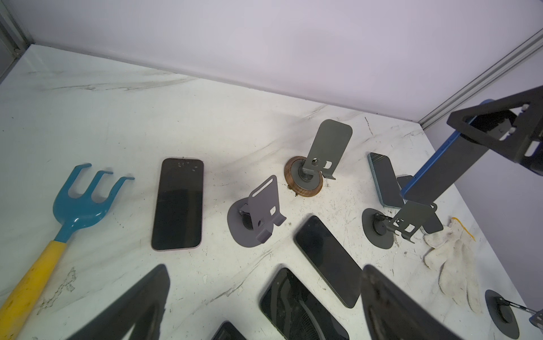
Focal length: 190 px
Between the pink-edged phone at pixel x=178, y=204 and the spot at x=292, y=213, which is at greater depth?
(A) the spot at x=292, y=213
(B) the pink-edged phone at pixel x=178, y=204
A

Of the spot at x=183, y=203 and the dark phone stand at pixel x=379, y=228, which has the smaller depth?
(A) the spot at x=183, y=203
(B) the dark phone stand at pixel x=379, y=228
A

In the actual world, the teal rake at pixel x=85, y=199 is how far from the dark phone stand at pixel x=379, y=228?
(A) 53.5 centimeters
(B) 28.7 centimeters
A

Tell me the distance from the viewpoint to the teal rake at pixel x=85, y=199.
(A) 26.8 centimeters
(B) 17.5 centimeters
A

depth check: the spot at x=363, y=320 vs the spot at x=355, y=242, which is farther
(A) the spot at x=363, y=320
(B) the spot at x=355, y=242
B

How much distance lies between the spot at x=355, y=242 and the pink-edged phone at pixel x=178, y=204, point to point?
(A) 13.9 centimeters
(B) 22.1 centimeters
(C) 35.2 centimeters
C

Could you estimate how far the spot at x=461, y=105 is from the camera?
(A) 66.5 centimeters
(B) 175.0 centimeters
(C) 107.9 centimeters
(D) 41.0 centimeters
A

